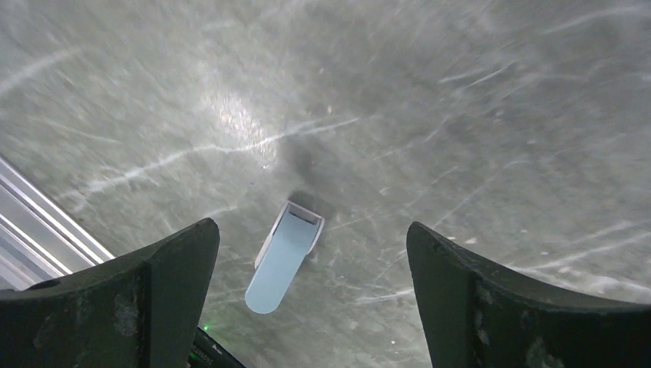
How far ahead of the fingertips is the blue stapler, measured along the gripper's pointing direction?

1.6 cm

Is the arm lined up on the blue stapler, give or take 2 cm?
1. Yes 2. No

2

